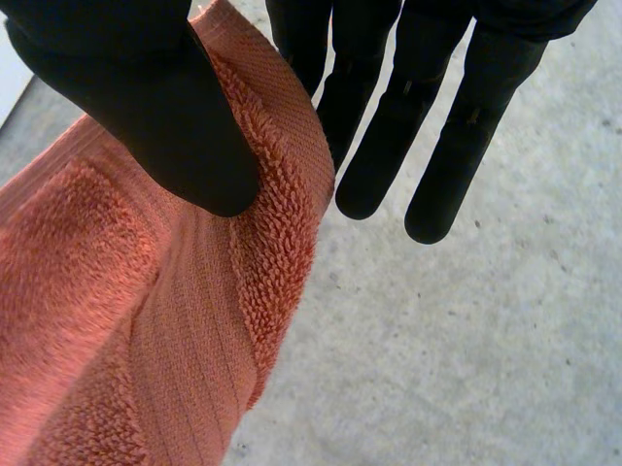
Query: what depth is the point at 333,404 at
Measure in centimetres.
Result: about 63.2 cm
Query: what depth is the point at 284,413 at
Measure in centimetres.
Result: about 64.3 cm
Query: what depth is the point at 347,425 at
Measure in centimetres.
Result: about 62.3 cm
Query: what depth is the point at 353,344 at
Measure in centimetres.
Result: about 63.9 cm
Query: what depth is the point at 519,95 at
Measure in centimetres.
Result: about 65.0 cm
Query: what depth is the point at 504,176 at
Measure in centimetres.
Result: about 63.7 cm
